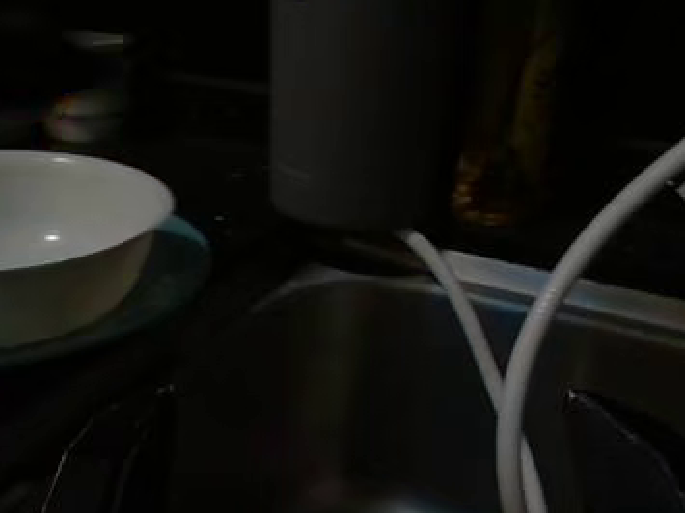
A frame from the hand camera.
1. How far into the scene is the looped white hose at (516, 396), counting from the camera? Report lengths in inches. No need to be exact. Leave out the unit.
13
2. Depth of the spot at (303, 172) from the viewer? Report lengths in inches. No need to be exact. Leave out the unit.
19
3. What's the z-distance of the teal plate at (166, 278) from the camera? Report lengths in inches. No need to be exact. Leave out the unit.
15
